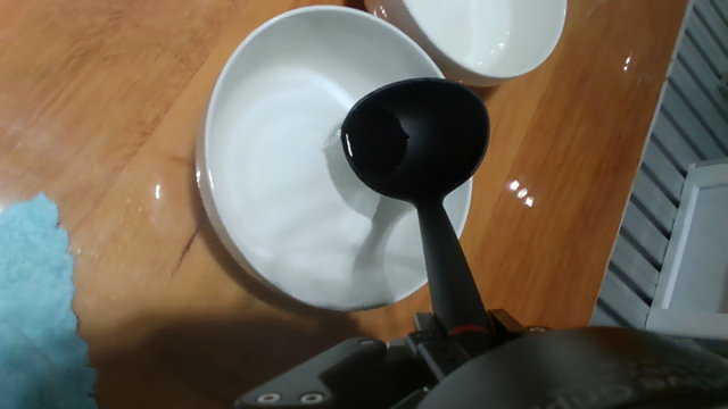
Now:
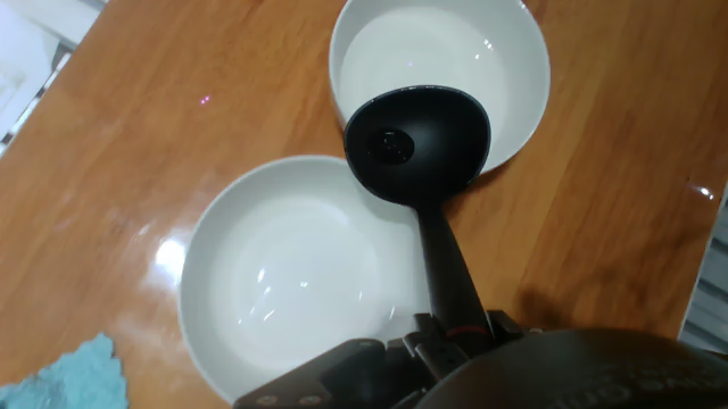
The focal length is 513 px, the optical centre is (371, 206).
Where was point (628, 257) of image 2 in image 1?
[577, 196]
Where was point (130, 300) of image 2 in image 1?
[85, 157]
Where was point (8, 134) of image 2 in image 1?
out of view
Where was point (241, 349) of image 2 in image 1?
[234, 233]
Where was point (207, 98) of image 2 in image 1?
out of view
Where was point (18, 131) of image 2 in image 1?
out of view
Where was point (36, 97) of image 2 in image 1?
out of view
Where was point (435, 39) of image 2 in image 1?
out of view
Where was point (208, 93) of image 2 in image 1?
out of view
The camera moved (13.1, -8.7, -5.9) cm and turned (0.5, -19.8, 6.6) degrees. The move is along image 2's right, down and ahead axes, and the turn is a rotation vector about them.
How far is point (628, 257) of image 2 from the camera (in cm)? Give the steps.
Match in image 1: (577, 196)
Lens distortion: small
Corrected for the turn = (577, 196) rotated by (-0.5, 19.8, -6.6) degrees = (824, 157)
Disparity in x = 824 − 628 = 196 px
Pixels from centre = 824 − 371 = 453 px
Depth = (focal length × move right − pixels from centre × move ahead) / disparity = (513 × 13.1 − 453 × (-5.9)) / 196 = (6720.3 − (-2672.7)) / 196 = 9393 / 196 = 47.9 cm
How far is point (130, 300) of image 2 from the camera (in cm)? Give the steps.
Match in image 1: (85, 157)
Lens distortion: small
Corrected for the turn = (85, 157) rotated by (-0.5, 19.8, -6.6) degrees = (283, 187)
Disparity in x = 283 − 130 = 153 px
Pixels from centre = 283 − 371 = -88 px
Depth = (focal length × move right − pixels from centre × move ahead) / disparity = (513 × 13.1 − (-88) × (-5.9)) / 153 = (6720.3 − 519.2) / 153 = 6201.1 / 153 = 40.5 cm
